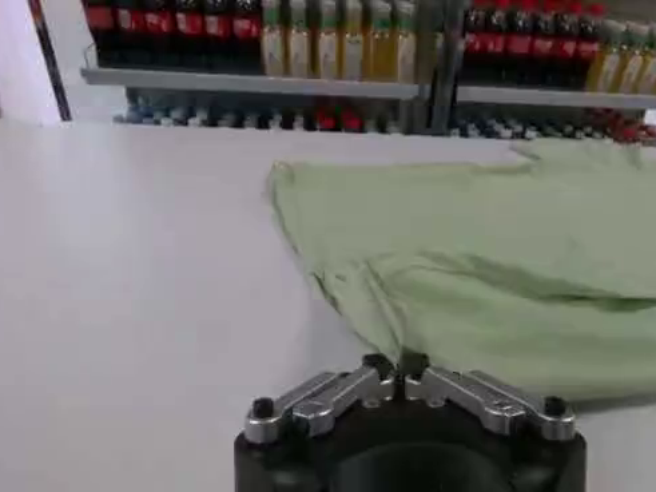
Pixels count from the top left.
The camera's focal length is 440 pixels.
Q1. What's the distance to pixel (79,366) from the camera position? I need it in centimetres. No need to be exact.
A1. 26

Q2. Tell me how far into the scene pixel (589,261) sits, measured from the camera. I need it in centimetres. No need to be exact.
A2. 35

Q3. Report the depth value at pixel (493,91). I need it in centimetres. No need to be exact.
A3. 125

Q4. Pick the nearer of pixel (607,36) and pixel (322,290).
A4. pixel (322,290)

